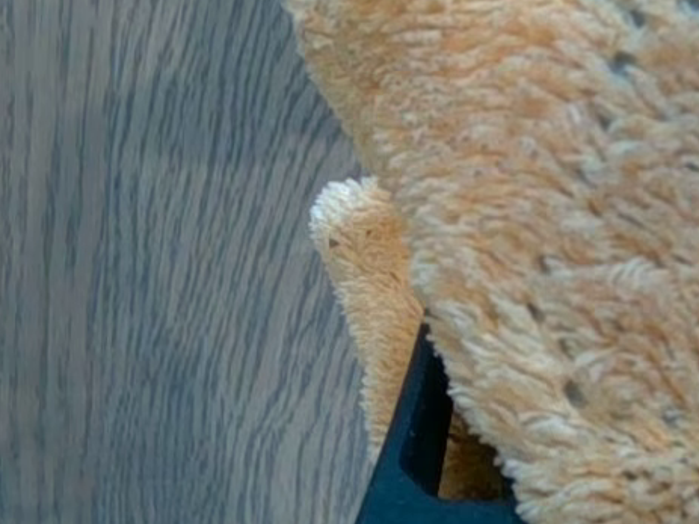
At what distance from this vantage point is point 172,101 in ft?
0.89

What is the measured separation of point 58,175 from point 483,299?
0.23 m

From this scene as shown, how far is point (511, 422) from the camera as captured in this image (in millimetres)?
79

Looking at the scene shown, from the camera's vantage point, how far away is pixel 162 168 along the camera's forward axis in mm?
284

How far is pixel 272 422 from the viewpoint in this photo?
0.33 metres

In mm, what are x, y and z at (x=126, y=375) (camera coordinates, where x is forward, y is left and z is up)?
(327, 70, -36)

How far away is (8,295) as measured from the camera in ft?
1.04

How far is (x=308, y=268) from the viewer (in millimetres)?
295

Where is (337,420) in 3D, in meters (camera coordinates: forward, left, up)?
(0.326, 0.003, -0.052)

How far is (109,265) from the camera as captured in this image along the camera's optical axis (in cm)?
30.5

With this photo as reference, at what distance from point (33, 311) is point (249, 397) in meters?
0.07

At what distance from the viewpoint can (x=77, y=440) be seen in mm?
346

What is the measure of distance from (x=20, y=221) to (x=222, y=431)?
0.306 feet

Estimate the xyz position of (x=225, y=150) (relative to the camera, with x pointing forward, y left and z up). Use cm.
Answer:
(27.8, 3.3, 3.1)

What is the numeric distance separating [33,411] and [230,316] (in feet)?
0.26

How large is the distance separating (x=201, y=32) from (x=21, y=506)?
0.640ft

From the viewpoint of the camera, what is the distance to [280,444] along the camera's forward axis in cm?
33.6
